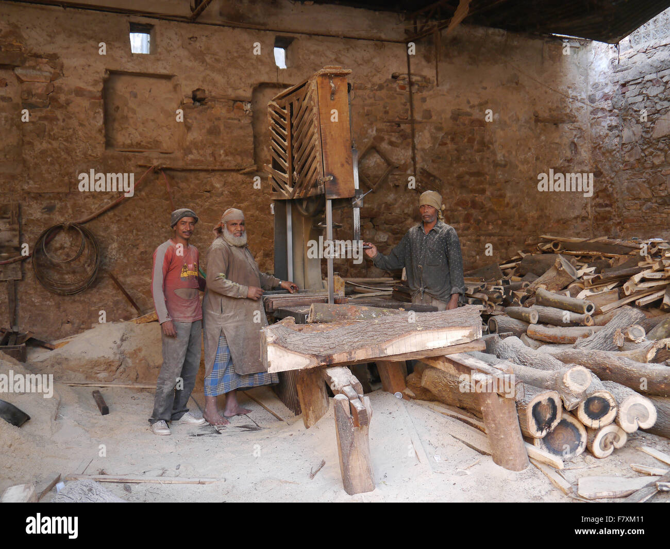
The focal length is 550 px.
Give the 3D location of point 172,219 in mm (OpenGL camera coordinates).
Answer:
(-1444, 485, -4852)

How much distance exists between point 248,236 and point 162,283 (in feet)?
10.4

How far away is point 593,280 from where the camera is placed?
630 cm

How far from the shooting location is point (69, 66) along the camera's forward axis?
704 centimetres

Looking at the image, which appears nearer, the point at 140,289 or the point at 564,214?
the point at 140,289

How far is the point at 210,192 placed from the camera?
25.2 ft

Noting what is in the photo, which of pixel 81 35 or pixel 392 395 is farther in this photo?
pixel 81 35

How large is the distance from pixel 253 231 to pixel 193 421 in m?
3.61

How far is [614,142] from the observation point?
31.9 ft

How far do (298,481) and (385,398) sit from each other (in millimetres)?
1096

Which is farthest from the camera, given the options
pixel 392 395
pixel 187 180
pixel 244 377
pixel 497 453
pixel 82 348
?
pixel 187 180

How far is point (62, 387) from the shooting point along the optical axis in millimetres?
5363

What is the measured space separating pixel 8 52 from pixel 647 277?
789cm

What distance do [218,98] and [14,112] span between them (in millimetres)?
2588

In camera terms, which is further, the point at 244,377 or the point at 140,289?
the point at 140,289

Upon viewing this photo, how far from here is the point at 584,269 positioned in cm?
674

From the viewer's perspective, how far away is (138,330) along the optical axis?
6719 millimetres

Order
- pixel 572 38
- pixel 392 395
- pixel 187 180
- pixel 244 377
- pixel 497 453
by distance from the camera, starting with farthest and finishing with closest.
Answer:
1. pixel 572 38
2. pixel 187 180
3. pixel 244 377
4. pixel 392 395
5. pixel 497 453

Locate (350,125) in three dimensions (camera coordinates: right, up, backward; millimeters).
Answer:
(131, 1247, -4559)

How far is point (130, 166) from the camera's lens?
732 cm

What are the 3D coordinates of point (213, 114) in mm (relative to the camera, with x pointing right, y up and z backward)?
(-1717, 2258, -7699)

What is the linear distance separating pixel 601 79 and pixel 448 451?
8.81 m

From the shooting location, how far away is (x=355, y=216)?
4.78 m
